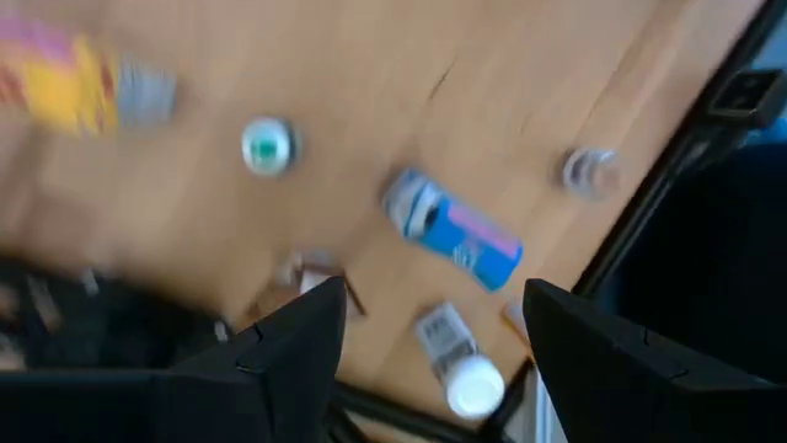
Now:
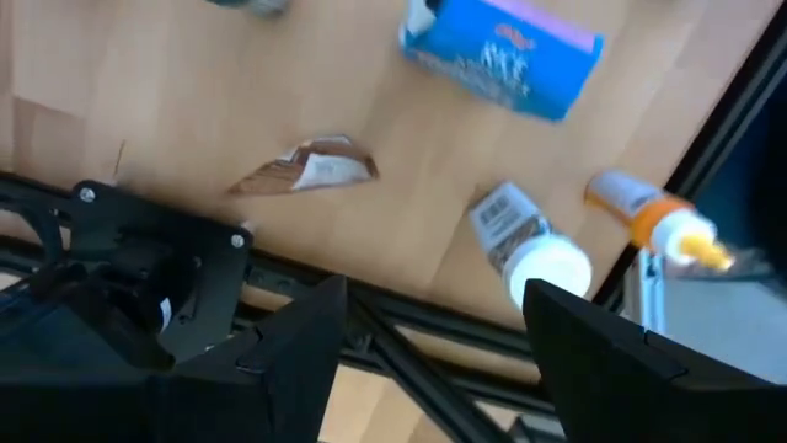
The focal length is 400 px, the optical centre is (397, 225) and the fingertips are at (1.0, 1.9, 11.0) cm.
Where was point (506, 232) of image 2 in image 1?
[446, 349]
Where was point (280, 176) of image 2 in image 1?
[285, 297]
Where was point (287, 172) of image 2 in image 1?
[290, 293]
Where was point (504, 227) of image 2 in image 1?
[444, 344]
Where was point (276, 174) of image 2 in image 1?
[278, 295]
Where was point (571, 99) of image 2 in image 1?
[502, 283]
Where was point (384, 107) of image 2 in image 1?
[361, 235]
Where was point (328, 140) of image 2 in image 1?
[317, 263]
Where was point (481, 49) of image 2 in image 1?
[453, 249]
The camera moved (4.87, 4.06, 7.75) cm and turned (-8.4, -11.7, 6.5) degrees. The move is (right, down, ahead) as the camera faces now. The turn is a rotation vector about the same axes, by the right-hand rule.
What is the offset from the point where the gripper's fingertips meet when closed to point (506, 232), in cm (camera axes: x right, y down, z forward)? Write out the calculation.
In image 1: (446, 349)
Lens distortion: small
With the camera's turn undone = (446, 349) rotated by (8.4, 11.7, -6.5) degrees = (540, 280)
Shift in y = 280 - 232 = 48 px
Pixels from centre = 280 - 225 = 55 px
Depth = (focal length * move down - pixels from centre * move ahead) / shift = (400 * 4.06 - 55 * 7.75) / 48 = (1624 - 426.25) / 48 = 1197.75 / 48 = 25.0 cm
Right of the camera = (x - centre x) * depth / focal length = (506 - 397) * 25.0 / 400 = 6.8 cm
Down from the camera = (y - centre y) * depth / focal length = (232 - 225) * 25.0 / 400 = 0.4 cm
From the fingertips = (right, down, depth) - fingertips = (6.8, 0.4, 25.0) - (1.0, 1.9, 11.0) = (5.8, -1.5, 14.0) cm
Would closing now pinch that exact spot? no
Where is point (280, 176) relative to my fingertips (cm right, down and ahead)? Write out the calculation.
In image 1: (285, 297)
Lens distortion: small
With the camera's turn undone = (285, 297) rotated by (8.4, 11.7, -6.5) degrees = (376, 243)
Shift in x = 376 - 280 = 96 px
Pixels from centre = 376 - 397 = -21 px
Depth = (focal length * move right - pixels from centre * move ahead) / shift = (400 * 4.87 - (-21) * 7.75) / 96 = (1948 - (-162.75)) / 96 = 2110.75 / 96 = 22.0 cm
Right of the camera = (x - centre x) * depth / focal length = (280 - 397) * 22.0 / 400 = -6.4 cm
Down from the camera = (y - centre y) * depth / focal length = (176 - 225) * 22.0 / 400 = -2.7 cm
From the fingertips = (right, down, depth) - fingertips = (-6.4, -2.7, 22.0) - (1.0, 1.9, 11.0) = (-7.4, -4.6, 11.0) cm
Would closing now pinch that exact spot? no
